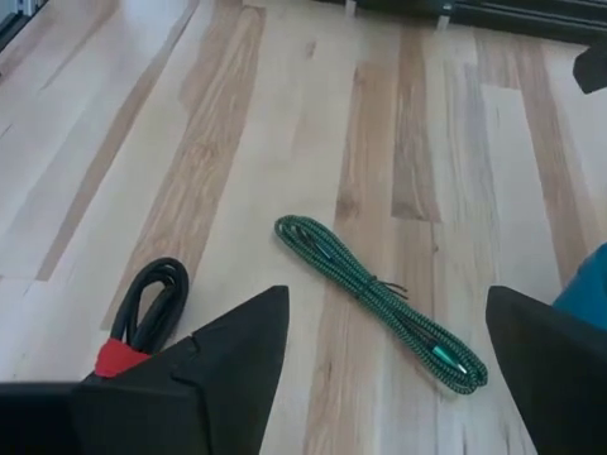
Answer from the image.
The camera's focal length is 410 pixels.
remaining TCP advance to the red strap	0.085 metres
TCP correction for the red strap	0.134 metres to the left / 0.085 metres down
